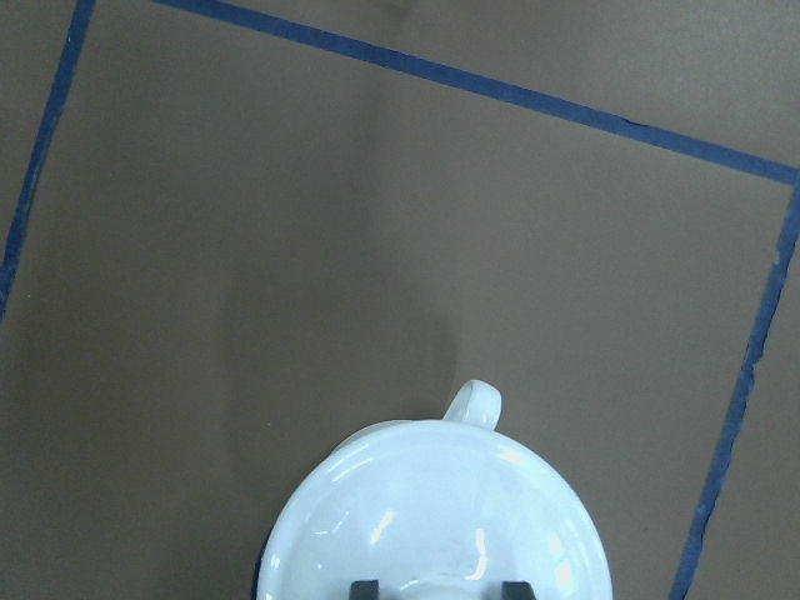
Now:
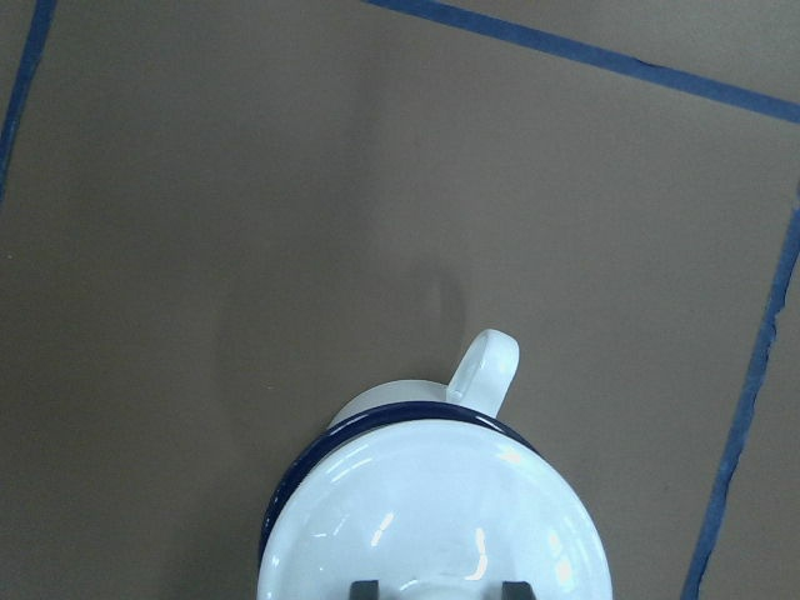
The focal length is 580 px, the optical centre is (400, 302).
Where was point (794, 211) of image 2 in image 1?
[774, 265]
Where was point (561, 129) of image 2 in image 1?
[551, 184]
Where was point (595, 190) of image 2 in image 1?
[582, 243]
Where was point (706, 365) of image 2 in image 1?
[686, 411]
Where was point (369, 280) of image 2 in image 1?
[365, 324]
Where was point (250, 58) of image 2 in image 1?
[258, 112]
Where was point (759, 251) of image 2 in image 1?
[739, 304]
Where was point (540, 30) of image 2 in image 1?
[532, 90]
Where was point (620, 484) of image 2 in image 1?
[601, 523]
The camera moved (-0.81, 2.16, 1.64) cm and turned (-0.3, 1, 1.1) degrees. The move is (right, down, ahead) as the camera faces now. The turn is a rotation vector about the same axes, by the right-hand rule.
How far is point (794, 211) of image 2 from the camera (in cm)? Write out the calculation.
In image 1: (774, 265)
Lens distortion: small
With the camera's turn undone = (774, 265) rotated by (0.3, -1, -1.1) degrees = (759, 255)
Parallax in y = 255 - 211 = 44 px
Pixels from centre = 255 - 302 = -47 px
Depth = (focal length * move down - pixels from centre * move ahead) / parallax = (580 * 2.16 - (-47) * 1.64) / 44 = (1252.8 - (-77.08)) / 44 = 1329.88 / 44 = 30.2 cm
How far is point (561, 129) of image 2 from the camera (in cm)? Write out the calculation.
In image 1: (551, 184)
Lens distortion: small
With the camera's turn undone = (551, 184) rotated by (0.3, -1, -1.1) degrees = (538, 179)
Parallax in y = 179 - 129 = 50 px
Pixels from centre = 179 - 302 = -123 px
Depth = (focal length * move down - pixels from centre * move ahead) / parallax = (580 * 2.16 - (-123) * 1.64) / 50 = (1252.8 - (-201.72)) / 50 = 1454.52 / 50 = 29.1 cm
